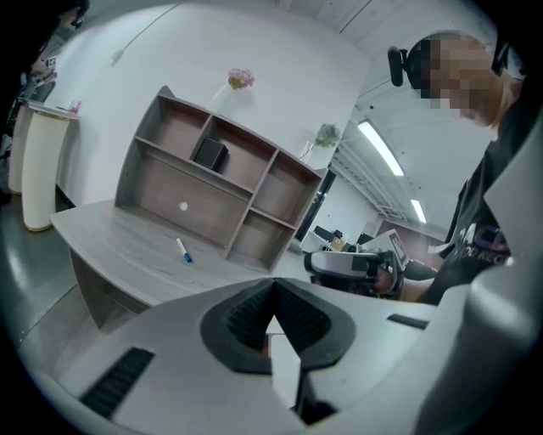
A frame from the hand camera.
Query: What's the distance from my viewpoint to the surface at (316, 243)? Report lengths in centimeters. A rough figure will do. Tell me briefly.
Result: The surface at (316, 243) appears at a camera distance of 292 cm.
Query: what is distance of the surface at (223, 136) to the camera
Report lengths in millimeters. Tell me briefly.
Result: Along the camera's viewing axis, the surface at (223, 136) is 483 mm out.
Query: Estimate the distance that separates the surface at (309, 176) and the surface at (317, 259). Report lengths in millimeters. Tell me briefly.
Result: Measured in 3D, the distance from the surface at (309, 176) to the surface at (317, 259) is 507 mm.
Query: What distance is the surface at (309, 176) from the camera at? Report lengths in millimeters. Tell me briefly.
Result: The z-distance from the camera to the surface at (309, 176) is 577 mm.
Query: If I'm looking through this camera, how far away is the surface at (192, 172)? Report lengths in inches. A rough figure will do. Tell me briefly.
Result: The distance from the camera to the surface at (192, 172) is 19 in.
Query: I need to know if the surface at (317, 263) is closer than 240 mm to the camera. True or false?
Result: True.
